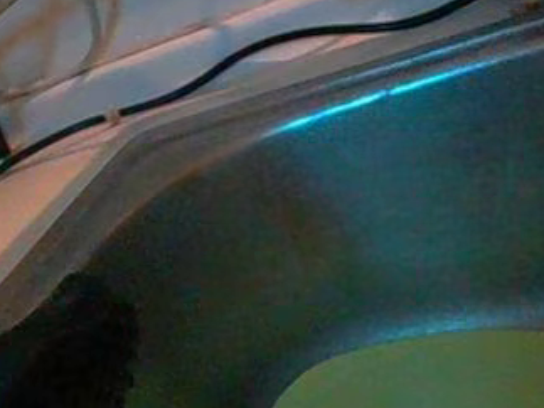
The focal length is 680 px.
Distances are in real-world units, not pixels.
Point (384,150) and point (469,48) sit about 0.067 m from each other.
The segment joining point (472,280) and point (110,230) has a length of 0.205 m.
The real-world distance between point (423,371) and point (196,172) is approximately 0.172 m.
